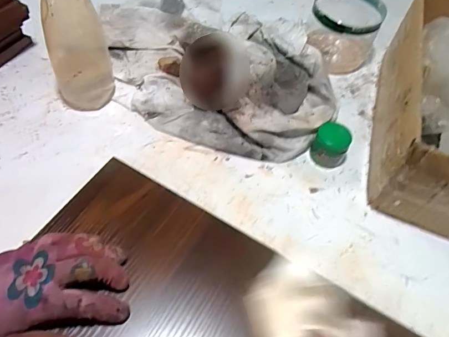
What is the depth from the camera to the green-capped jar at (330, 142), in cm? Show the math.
Edge pixels: (341, 124), (320, 167)
True size parallel to the image plane ≈ 5.9 cm
Apparent size = √((341 - 320)² + (167 - 124)²) = 48 px
Focal length ≈ 380 px
Distance = focal length × true size / apparent size = 380 × 5.9 / 48 = 46.7 cm
